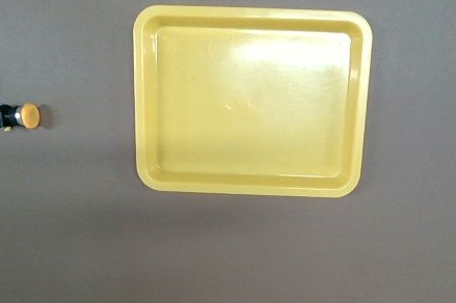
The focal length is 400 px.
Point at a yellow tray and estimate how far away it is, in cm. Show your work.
Location: (250, 95)
Endpoints: (135, 96), (366, 105)
Size in the image = sqrt((366 - 135)^2 + (105 - 96)^2) = 231 px
True size ≈ 32.9 cm
Distance = focal length * true size / size in the image = 400 * 32.9 / 231 = 57.0 cm
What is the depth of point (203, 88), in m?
0.599
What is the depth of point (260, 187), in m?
0.599
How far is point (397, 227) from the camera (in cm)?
63.3
